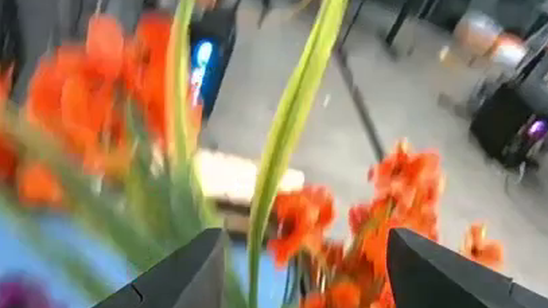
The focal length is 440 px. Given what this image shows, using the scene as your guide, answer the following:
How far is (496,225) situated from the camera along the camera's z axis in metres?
2.574

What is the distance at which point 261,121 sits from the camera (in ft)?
8.310

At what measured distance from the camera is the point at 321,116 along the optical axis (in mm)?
2839

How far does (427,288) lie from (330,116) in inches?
111.64

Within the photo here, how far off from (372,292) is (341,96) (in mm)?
3026

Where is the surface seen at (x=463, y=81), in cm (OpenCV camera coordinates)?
(191.3, -72.8, 443.5)

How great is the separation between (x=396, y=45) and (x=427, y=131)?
5.511ft

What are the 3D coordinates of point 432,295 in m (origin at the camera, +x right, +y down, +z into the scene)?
(0.030, 0.027, 0.082)

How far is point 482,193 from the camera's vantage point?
9.223ft

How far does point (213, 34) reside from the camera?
6.725ft

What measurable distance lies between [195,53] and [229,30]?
20.3 cm

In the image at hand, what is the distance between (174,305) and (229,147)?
2180 millimetres

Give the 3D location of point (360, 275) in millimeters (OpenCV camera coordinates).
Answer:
(47, 66, 234)

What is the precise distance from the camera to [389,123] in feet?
10.204

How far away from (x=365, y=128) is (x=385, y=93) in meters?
0.700

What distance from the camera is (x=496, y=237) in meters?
2.470

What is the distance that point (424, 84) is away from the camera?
3.982 metres

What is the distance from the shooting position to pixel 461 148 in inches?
126.83
